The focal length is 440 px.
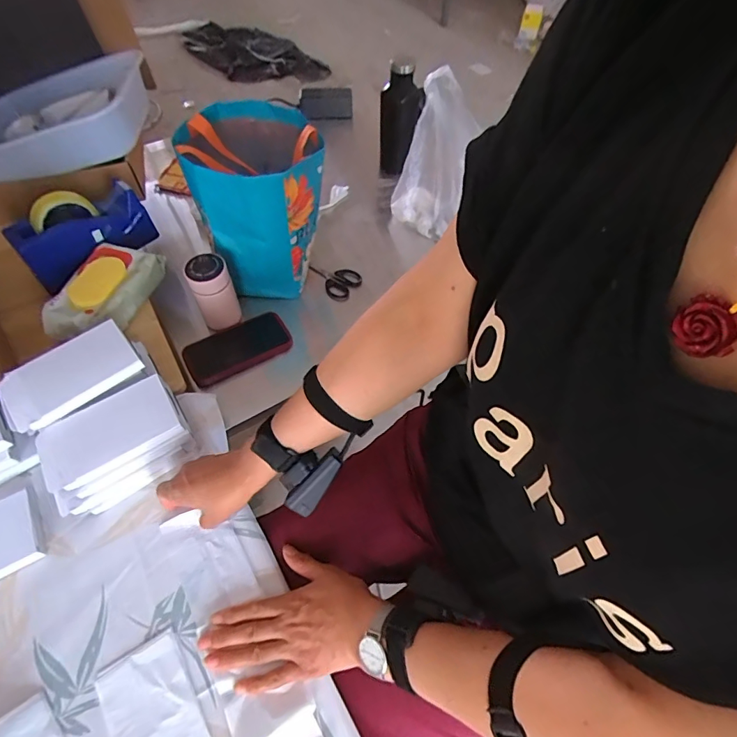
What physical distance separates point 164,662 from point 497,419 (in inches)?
17.25

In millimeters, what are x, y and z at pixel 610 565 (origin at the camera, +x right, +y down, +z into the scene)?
(121, 99, 226)

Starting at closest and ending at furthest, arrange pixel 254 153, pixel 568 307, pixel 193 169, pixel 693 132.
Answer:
1. pixel 693 132
2. pixel 568 307
3. pixel 193 169
4. pixel 254 153

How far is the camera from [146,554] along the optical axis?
0.519m

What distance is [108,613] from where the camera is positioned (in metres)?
0.483

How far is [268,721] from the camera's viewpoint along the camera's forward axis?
1.418ft

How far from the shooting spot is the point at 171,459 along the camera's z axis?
55.7 cm

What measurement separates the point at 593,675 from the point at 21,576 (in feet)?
1.931

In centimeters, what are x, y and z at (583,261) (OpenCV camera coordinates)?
(10.7, -5.4, 22.1)

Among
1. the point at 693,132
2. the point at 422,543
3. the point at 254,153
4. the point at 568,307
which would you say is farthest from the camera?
the point at 254,153

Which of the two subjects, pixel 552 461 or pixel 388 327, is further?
pixel 388 327

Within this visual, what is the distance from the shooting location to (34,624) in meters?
0.475

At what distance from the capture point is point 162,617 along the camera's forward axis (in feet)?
1.583

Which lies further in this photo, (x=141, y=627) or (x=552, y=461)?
(x=141, y=627)

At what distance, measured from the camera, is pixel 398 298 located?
15.10 inches

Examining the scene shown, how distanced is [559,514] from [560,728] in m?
0.139

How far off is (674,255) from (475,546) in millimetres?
315

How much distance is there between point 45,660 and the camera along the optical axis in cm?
45.8

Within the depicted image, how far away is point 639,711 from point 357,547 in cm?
32.1

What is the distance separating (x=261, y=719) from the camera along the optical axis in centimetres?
43.4

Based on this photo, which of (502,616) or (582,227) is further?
(502,616)

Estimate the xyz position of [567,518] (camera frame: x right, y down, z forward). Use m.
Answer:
(0.112, 0.084, 0.252)

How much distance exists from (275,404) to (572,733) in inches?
21.06
